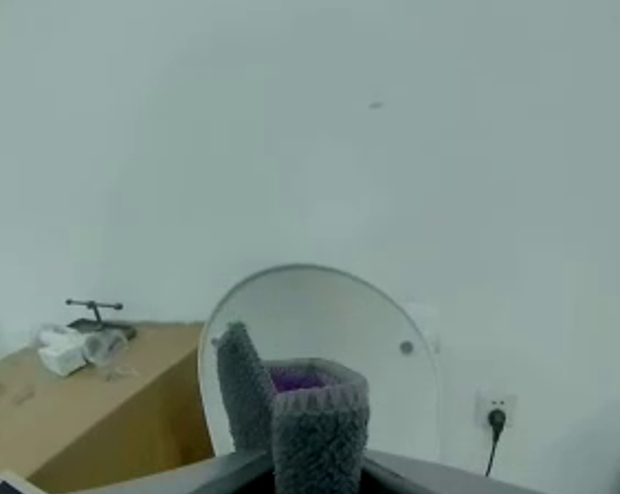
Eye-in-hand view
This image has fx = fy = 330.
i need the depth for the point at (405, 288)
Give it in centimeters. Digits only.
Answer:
58.8
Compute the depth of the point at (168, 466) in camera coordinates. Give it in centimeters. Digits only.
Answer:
50.2
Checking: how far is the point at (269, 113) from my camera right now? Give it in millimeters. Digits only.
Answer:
616
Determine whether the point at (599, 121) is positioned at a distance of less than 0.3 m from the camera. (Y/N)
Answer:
N
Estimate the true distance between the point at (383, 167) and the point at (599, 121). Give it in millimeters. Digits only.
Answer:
381
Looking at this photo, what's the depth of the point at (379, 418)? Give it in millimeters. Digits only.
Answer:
386
